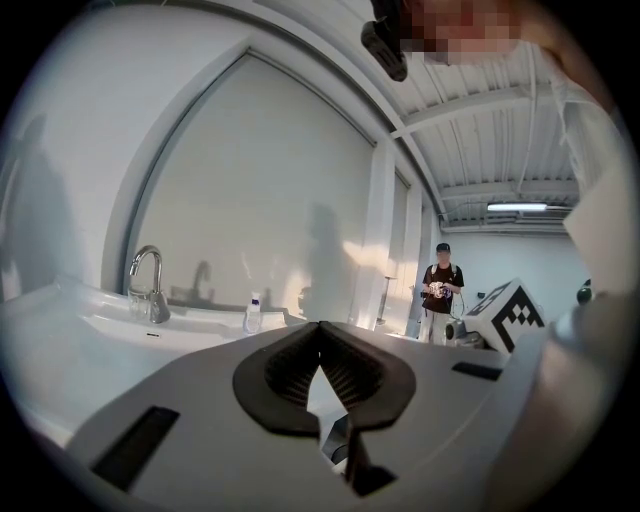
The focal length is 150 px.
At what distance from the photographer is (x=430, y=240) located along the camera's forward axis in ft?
7.41

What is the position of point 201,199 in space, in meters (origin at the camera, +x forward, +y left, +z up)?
(0.548, 0.514, 0.238)

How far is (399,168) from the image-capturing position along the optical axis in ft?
5.53

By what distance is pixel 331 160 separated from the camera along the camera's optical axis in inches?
40.07

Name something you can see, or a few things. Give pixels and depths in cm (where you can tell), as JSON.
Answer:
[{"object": "person", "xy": [440, 297], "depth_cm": 129.0}, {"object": "sink", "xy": [60, 331]}]

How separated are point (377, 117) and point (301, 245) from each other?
150.7 cm

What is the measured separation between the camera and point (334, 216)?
1.05 meters

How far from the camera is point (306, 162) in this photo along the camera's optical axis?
0.88 meters

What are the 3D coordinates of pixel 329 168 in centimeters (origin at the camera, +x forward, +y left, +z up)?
(100.8, -8.4, 61.7)

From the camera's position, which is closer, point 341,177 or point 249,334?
point 249,334

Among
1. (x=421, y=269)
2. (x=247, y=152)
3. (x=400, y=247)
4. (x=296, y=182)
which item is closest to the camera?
(x=247, y=152)

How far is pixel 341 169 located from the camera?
42.69 inches

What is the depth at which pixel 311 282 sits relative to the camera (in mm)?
950

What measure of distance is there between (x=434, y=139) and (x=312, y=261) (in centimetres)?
206.4

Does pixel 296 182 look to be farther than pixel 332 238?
No

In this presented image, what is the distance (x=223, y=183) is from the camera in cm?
60.2

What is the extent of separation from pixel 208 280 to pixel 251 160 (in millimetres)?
628

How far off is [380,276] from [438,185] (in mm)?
2263
